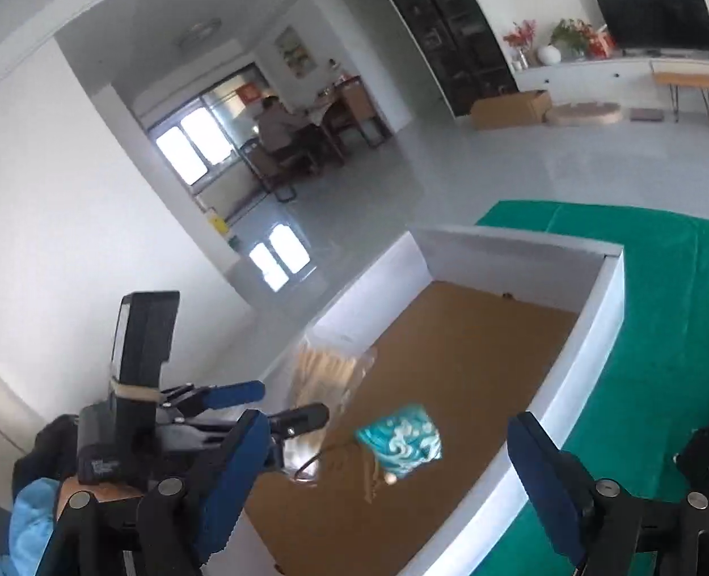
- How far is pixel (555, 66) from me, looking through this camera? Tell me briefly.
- The camera sees pixel (555, 66) at a depth of 2.02m.
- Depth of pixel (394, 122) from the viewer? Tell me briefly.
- Pixel (394, 122) lies at roughly 4.00m from the camera.
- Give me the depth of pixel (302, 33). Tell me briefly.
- Relative to the camera, pixel (302, 33) sits at a depth of 3.54m.
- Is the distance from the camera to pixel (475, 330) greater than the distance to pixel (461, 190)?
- No
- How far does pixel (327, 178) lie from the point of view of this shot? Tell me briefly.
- Seen from the camera, pixel (327, 178) lies at a depth of 3.84m.
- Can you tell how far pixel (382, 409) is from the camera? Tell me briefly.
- From where the picture was taken, pixel (382, 409) is about 0.40m away.
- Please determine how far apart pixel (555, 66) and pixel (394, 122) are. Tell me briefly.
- Going straight from pixel (555, 66) to pixel (394, 122) covers 2.26m.
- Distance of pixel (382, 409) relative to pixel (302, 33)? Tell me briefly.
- From pixel (302, 33) to pixel (382, 409) it is 4.67m.
